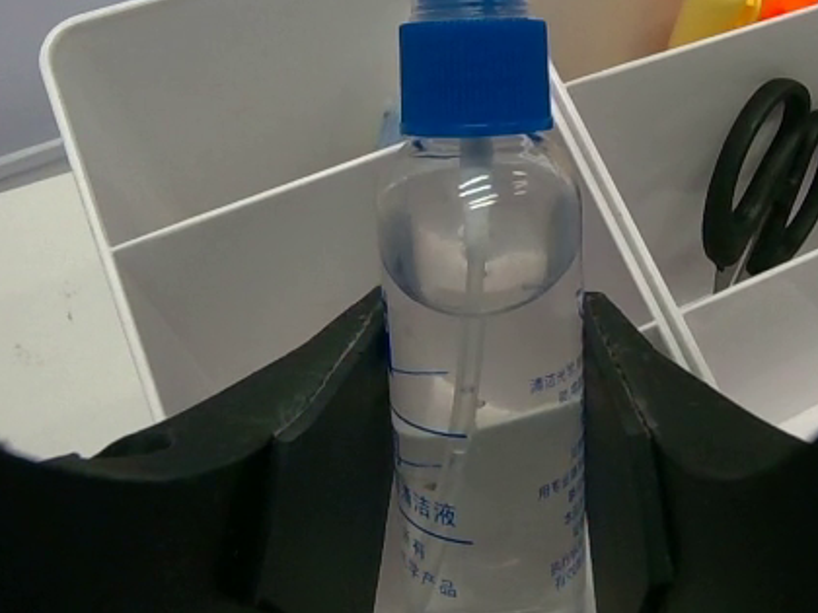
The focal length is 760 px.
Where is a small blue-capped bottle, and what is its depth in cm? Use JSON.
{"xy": [478, 207], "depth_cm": 10.8}
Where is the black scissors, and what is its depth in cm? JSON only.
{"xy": [754, 236], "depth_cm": 21.2}
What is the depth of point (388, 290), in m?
0.118
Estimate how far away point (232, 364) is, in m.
0.168
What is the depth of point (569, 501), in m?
0.121
